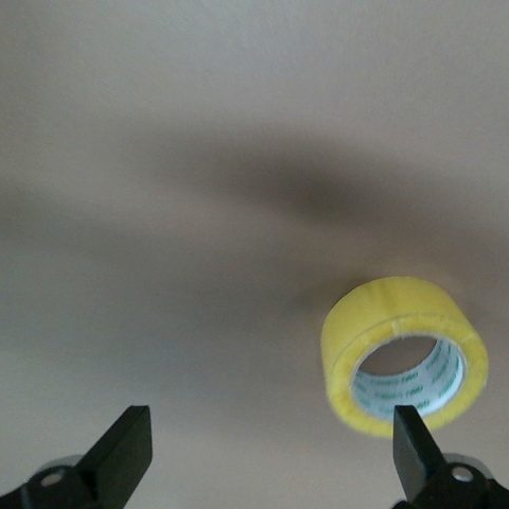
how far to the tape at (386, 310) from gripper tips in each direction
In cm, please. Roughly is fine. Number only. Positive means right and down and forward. [7, -2, 10]
